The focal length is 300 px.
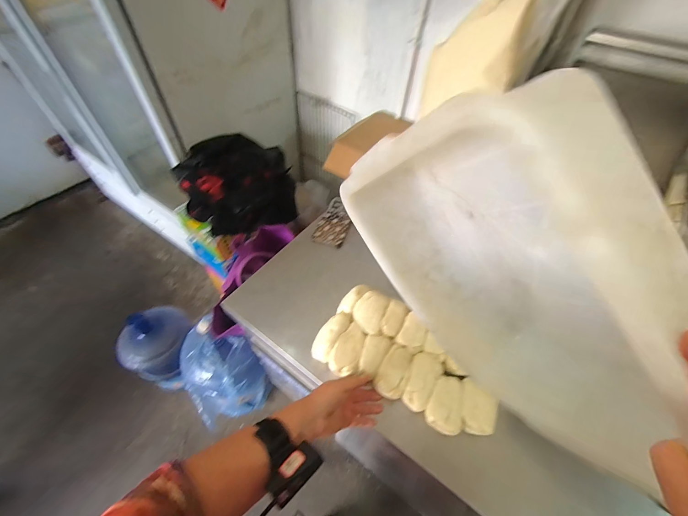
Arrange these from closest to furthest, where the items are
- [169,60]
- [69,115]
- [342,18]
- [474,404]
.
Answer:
[474,404]
[169,60]
[342,18]
[69,115]

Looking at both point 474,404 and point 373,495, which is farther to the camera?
point 373,495

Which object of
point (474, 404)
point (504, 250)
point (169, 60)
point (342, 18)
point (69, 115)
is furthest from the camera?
point (69, 115)

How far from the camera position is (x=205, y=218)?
936mm

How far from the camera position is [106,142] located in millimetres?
1407

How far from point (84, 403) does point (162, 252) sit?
826 millimetres

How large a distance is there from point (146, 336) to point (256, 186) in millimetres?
654

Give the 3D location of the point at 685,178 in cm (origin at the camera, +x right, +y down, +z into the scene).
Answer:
(43.5, -10.2, 37.9)

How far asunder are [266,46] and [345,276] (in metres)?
0.86

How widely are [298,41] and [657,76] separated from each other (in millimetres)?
1040

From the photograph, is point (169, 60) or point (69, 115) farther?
point (69, 115)

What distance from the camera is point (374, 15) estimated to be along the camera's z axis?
2.853 ft

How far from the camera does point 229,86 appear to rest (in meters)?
0.97

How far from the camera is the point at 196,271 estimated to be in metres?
1.67

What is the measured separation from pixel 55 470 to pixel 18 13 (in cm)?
159.7

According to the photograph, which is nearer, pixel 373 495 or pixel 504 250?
pixel 504 250

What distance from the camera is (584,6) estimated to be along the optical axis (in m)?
0.59

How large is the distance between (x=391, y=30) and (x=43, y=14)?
62.82 inches

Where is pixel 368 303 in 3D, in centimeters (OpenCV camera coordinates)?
(5.0, 9.3, 60.3)

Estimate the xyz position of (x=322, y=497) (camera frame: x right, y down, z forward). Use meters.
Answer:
(-0.082, 0.904, 1.124)

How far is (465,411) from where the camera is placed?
1.657 feet

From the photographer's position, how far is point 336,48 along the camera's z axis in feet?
3.34

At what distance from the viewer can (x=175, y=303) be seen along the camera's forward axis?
5.314 feet
